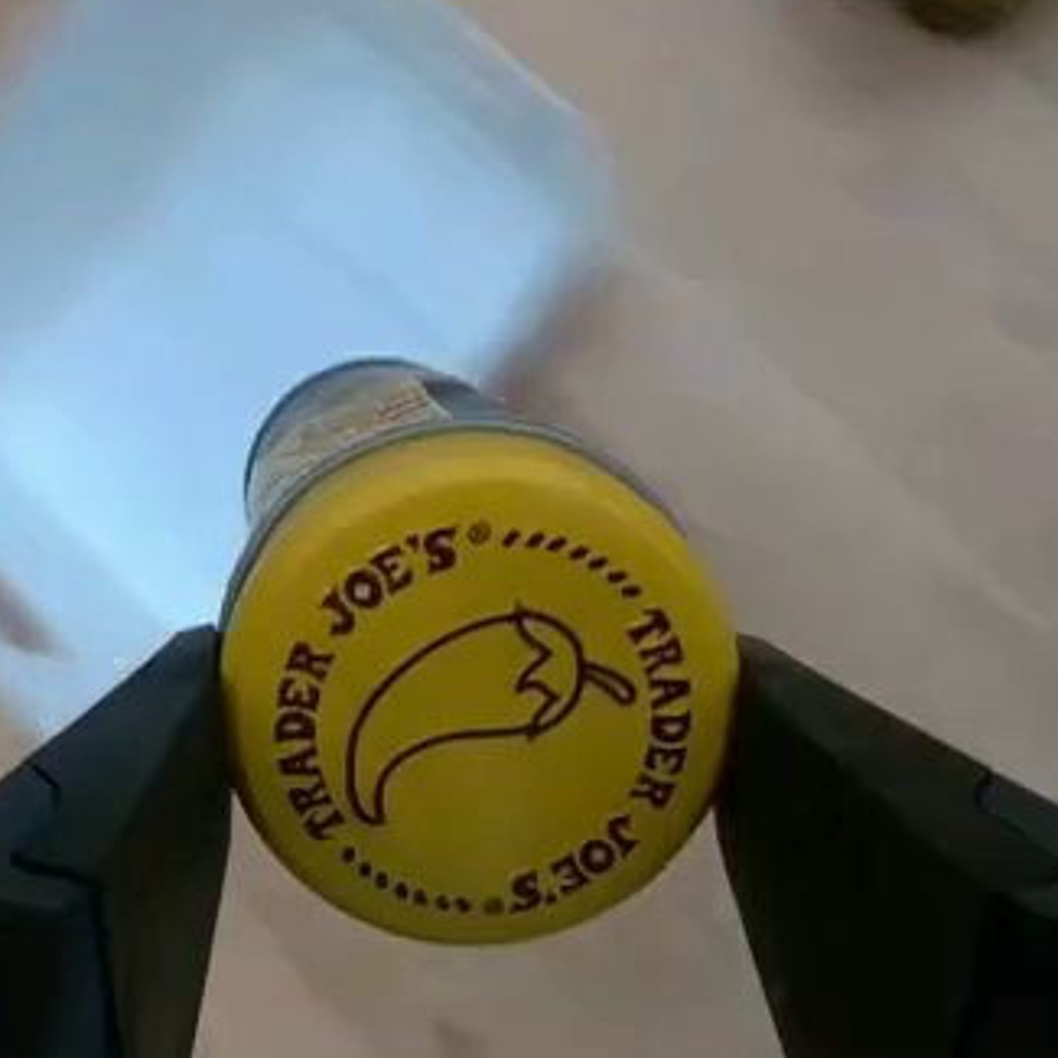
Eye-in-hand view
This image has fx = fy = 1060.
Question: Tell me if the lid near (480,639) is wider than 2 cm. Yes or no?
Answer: yes

